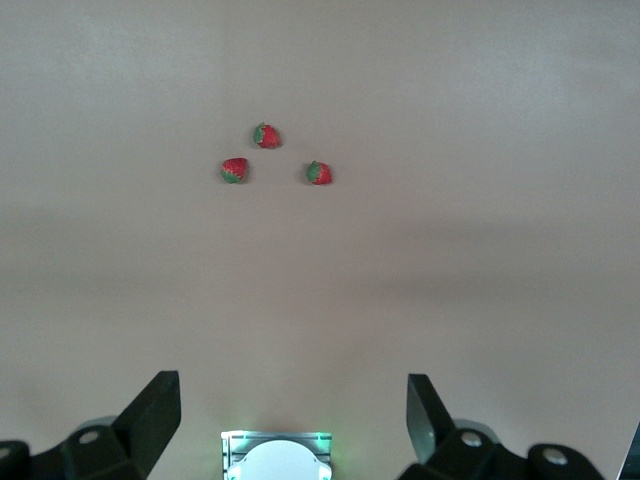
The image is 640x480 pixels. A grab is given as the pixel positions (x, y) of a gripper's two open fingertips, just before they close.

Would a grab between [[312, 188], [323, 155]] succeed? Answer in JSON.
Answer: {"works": true}

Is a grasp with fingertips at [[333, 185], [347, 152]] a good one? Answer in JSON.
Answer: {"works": false, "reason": "misses"}

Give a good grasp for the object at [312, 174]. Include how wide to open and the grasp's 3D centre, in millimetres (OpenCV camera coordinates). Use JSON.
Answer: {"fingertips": [[300, 178], [335, 167]], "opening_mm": 52, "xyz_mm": [-6, -97, 553]}

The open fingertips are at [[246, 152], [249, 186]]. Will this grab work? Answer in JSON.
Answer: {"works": false, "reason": "slips"}

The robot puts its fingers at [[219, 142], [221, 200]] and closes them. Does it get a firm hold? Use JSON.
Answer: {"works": false, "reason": "slips"}

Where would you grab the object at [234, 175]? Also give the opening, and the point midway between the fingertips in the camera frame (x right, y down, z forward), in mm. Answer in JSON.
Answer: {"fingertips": [[222, 154], [245, 185]], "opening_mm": 53, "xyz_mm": [-125, -101, 547]}

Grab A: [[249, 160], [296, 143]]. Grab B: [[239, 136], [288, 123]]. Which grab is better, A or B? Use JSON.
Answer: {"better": "B", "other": "slips"}

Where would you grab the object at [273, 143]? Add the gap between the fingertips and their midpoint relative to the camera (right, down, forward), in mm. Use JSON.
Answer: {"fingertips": [[259, 115], [274, 155]], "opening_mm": 56, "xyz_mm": [-77, -147, 536]}

